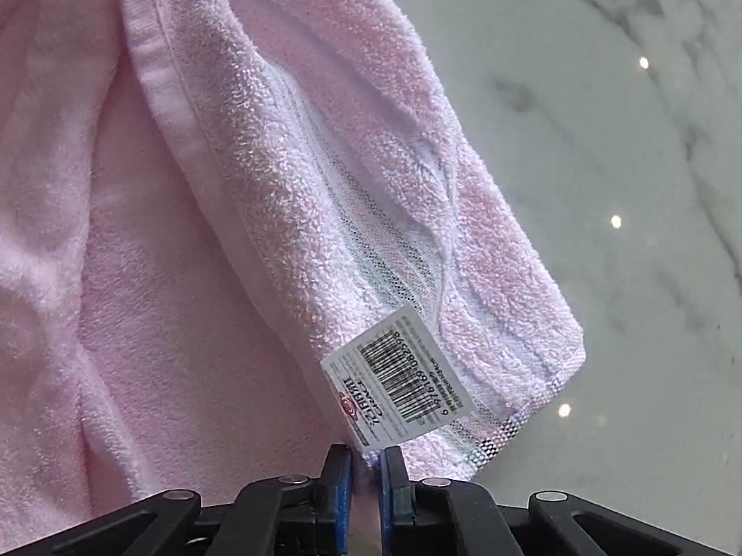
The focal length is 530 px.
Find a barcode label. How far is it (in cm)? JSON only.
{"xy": [395, 382], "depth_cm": 14.2}
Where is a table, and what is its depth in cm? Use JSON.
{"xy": [653, 104], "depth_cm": 22.8}
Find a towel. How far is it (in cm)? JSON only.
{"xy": [159, 195], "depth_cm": 16.2}
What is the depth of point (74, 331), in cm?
15.8
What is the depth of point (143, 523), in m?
0.08
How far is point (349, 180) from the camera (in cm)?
15.7
